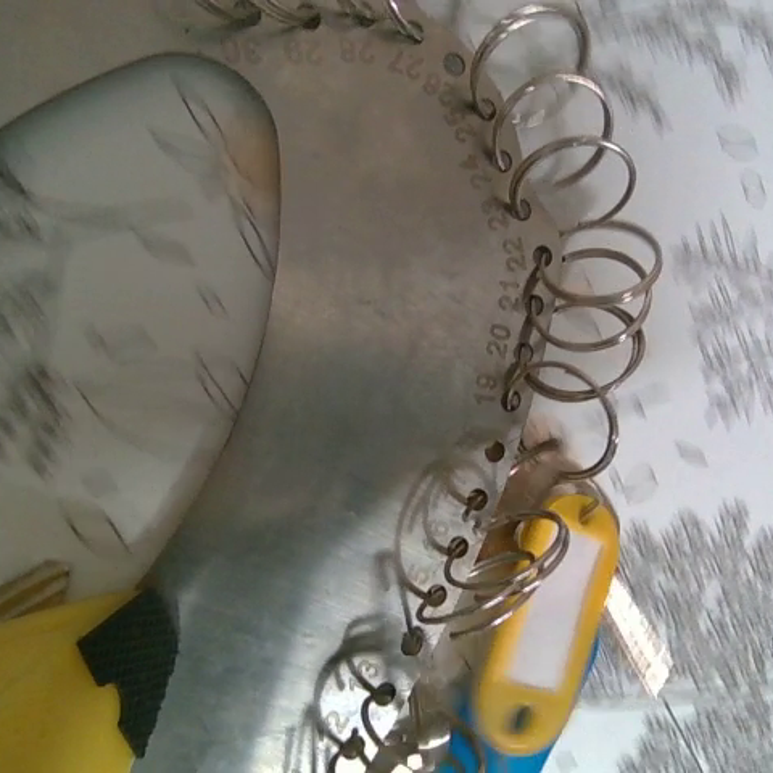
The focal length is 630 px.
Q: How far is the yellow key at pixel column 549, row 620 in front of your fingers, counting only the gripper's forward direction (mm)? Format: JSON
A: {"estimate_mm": 20}
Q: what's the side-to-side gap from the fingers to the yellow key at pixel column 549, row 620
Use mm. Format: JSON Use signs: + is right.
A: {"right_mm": 16}
